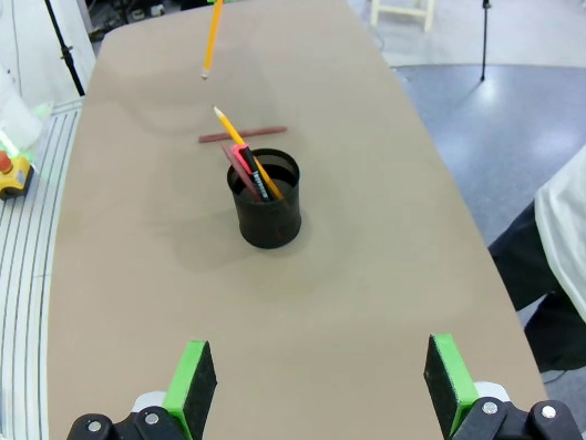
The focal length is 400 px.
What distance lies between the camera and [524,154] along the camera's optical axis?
188.4cm

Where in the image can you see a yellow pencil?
(232, 130)

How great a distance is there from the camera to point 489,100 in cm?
212.9

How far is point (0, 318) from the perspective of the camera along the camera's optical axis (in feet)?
1.97

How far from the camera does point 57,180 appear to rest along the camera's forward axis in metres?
0.78

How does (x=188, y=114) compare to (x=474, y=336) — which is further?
(x=188, y=114)

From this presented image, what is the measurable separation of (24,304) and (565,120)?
2.73 metres

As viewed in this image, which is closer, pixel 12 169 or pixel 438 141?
pixel 12 169

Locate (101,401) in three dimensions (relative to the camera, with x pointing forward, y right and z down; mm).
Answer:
(403, -228, 209)

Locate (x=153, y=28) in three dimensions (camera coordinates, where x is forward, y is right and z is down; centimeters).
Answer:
(85.2, -33.7, -45.8)

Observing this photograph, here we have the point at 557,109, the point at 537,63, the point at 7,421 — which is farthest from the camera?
the point at 537,63

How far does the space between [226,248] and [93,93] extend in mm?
478

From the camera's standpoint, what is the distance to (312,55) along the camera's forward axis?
751 millimetres

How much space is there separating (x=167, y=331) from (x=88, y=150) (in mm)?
371

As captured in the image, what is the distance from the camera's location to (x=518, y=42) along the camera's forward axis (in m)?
2.55

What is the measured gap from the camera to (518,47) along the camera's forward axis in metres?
2.50

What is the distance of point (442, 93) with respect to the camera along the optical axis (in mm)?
2156

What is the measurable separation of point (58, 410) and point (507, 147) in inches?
85.58
